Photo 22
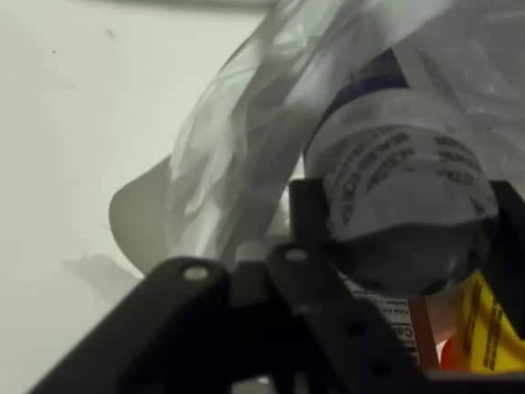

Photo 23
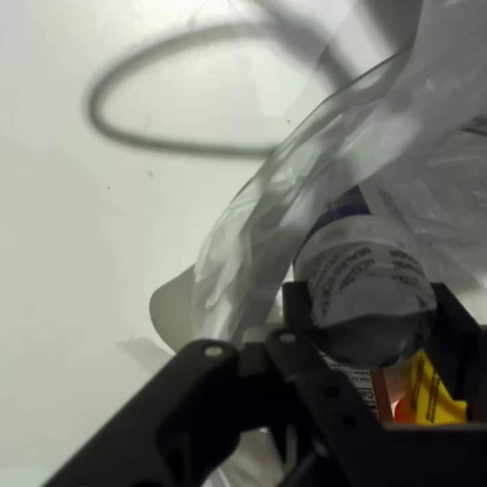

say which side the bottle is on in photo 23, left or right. Right
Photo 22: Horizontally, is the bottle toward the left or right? Right
